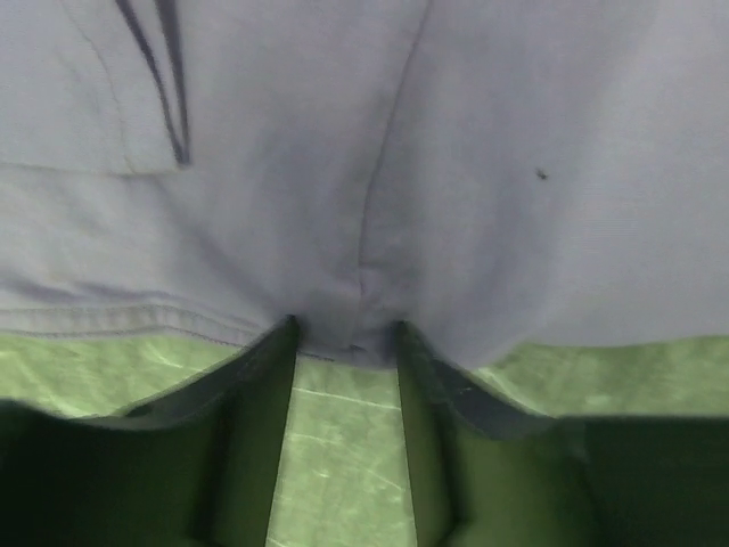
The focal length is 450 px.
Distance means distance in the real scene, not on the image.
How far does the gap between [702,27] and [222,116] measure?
0.128 meters

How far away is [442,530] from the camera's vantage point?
0.069m

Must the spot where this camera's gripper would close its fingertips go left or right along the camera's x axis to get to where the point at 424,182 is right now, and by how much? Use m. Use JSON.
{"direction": "right", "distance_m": 0.024}

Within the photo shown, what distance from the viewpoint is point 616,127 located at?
0.125 metres

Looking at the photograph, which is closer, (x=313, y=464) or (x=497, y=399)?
(x=497, y=399)

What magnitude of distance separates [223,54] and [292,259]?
0.199 ft

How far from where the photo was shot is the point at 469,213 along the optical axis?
135 mm

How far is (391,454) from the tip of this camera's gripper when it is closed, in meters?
0.065

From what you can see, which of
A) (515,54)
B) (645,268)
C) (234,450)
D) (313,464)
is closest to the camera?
(234,450)

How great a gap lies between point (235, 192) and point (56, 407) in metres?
0.117

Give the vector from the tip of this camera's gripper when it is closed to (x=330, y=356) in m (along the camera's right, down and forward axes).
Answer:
(-0.005, 0.010, 0.007)

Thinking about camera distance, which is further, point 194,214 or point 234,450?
point 194,214

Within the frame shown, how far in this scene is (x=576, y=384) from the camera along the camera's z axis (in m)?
0.164

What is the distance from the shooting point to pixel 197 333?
15.5cm

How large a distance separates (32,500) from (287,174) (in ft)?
0.348

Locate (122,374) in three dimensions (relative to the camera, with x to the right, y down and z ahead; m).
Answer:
(-0.089, 0.036, 0.164)

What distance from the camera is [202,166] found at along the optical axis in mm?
129

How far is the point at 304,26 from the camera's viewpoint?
11.3 centimetres

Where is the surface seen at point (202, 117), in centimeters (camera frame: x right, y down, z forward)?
(-4.5, -4.4, 12.3)

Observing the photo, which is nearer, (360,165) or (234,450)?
(234,450)

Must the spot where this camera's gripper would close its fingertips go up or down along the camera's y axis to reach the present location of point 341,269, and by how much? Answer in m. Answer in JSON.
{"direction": "up", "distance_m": 0.020}

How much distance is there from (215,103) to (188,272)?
5.4 centimetres

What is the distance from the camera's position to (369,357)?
157 mm

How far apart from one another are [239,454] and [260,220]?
0.075 m

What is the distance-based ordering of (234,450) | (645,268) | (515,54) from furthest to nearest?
(645,268)
(515,54)
(234,450)

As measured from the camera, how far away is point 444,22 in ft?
0.370

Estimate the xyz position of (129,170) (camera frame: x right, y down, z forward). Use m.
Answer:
(-0.068, -0.031, 0.129)
